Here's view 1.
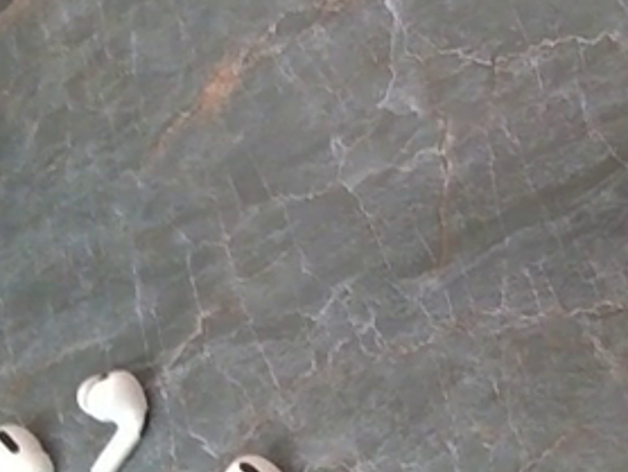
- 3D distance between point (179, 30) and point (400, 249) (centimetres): 12
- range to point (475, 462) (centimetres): 20
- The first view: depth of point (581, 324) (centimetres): 20
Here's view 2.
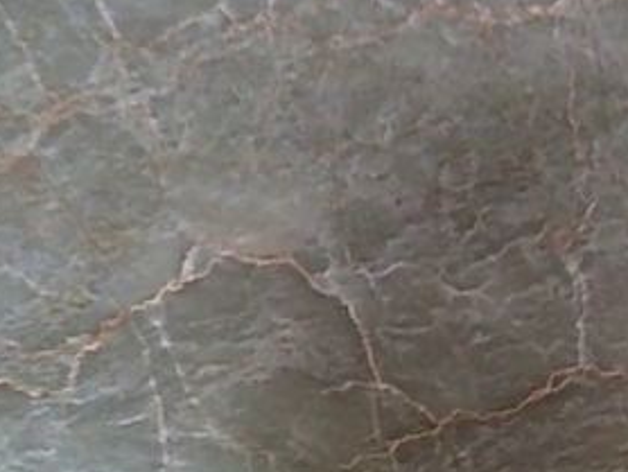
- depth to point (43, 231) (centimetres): 11
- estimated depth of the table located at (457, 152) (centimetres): 9
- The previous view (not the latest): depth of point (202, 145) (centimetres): 28
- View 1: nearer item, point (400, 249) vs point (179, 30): point (400, 249)
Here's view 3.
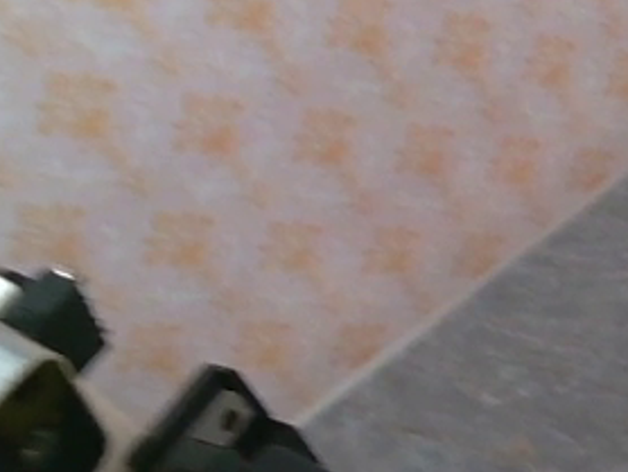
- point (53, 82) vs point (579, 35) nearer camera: point (53, 82)
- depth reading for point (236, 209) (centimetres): 74
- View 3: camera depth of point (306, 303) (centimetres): 79
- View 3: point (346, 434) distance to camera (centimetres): 69
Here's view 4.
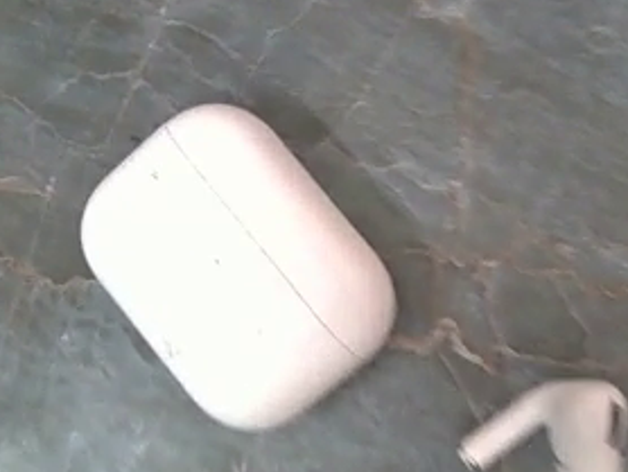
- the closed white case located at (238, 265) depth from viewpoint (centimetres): 17
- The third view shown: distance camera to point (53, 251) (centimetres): 70
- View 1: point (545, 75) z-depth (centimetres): 22
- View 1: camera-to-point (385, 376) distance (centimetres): 22
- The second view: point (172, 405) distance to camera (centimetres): 10
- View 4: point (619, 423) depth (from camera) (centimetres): 16
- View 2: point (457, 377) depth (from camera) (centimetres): 10
